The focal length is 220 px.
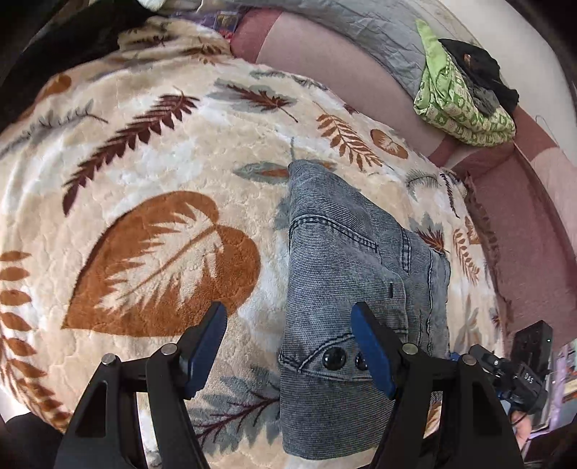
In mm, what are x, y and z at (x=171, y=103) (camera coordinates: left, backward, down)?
(147, -208, -182)

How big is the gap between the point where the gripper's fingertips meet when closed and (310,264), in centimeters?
3.0

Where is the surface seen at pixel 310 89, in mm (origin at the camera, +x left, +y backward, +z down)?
(-53, -408, -360)

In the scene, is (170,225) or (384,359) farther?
(170,225)

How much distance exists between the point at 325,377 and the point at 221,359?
0.066m

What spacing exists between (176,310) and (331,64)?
2.010ft

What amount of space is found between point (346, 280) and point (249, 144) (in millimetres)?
185

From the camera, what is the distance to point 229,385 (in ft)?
0.389

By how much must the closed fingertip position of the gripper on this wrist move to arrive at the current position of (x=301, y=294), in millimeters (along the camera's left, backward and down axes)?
(-9, -4, -6)

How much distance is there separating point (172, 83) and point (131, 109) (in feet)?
0.313

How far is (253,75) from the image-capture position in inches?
13.32

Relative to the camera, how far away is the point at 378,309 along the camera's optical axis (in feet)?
0.450

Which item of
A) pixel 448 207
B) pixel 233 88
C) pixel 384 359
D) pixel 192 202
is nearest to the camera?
pixel 384 359

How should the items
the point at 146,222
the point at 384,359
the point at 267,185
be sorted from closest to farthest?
the point at 384,359 < the point at 146,222 < the point at 267,185

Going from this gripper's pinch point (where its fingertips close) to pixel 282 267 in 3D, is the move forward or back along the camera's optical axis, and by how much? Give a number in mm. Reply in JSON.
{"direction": "forward", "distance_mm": 48}

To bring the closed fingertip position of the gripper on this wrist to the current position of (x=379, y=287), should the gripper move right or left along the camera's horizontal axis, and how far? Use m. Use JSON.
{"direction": "right", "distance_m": 0.065}

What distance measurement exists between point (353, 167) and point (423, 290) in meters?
0.203

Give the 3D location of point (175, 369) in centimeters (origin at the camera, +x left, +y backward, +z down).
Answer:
(4.0, -6.4, 4.4)

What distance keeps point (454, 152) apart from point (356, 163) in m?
0.613

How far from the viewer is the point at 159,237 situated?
0.467 ft

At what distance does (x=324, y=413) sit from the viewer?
98 mm

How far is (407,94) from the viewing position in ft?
1.452

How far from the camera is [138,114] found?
179 millimetres

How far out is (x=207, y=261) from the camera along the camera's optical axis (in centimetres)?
15.2

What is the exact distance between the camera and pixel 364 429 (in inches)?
3.64

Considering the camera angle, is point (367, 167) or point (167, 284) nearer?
point (167, 284)

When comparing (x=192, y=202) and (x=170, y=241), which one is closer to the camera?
(x=170, y=241)
